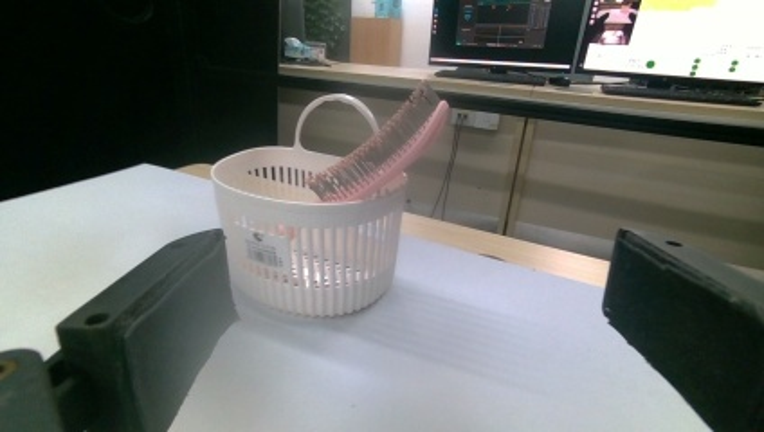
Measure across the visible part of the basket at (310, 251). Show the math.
Real size ≈ 14.0 cm
Opposite edges: (222, 225), (405, 192)
Apparent size = sqrt((405 - 222)^2 + (225 - 192)^2) = 186 px
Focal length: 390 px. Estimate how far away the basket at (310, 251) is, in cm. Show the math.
Depth = focal length * real size / apparent size = 390 * 14.0 / 186 = 29.4 cm
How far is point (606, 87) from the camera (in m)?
1.41
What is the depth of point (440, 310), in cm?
31.8
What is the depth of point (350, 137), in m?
1.68
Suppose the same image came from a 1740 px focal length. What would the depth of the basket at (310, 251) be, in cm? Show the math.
Depth = focal length * real size / apparent size = 1740 * 14.0 / 186 = 131.0 cm
